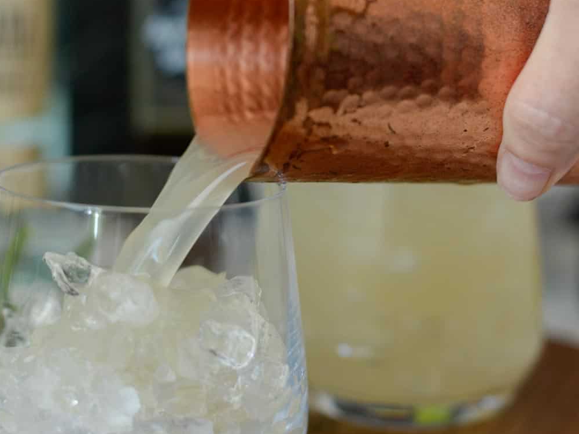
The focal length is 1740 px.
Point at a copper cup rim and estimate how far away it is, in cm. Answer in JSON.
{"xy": [288, 40], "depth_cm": 43.2}
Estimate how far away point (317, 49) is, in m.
0.44
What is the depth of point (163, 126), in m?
0.89
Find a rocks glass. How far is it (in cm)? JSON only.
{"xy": [132, 364], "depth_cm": 44.6}
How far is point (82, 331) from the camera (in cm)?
45.0
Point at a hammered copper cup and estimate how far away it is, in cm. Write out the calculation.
Location: (362, 32)
Endpoints: (188, 48), (546, 13)
Span in pixels = √((546 - 188)² + (48 - 13)²) = 360 px
Physical span ≈ 9.5 cm
Depth = focal length × physical span / span in pixels = 1740 × 9.5 / 360 = 45.9 cm
